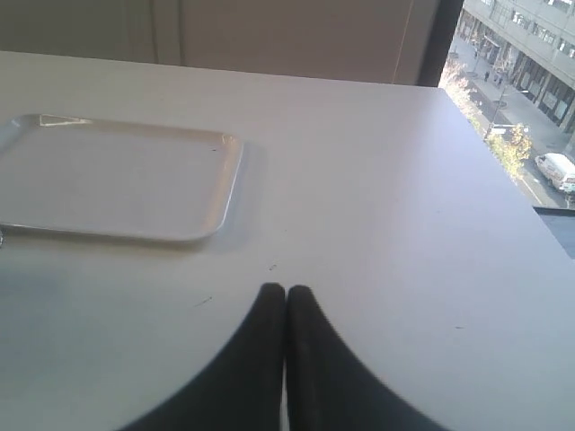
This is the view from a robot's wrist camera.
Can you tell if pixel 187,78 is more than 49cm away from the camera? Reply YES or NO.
YES
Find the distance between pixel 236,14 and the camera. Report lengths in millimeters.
770mm
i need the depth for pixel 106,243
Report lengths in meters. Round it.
0.36m
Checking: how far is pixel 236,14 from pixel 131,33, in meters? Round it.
0.19m
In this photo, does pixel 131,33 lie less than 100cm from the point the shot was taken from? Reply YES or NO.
YES
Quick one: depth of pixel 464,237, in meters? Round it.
0.39m
